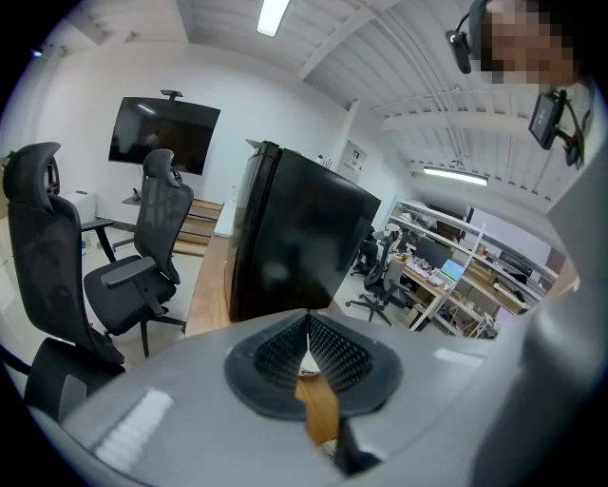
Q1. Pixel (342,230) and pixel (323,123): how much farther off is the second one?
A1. 1.34 m.

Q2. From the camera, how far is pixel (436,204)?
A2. 3.39 m.

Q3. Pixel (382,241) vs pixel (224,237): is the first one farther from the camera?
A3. Yes.

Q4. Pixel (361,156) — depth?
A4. 2.01 m.

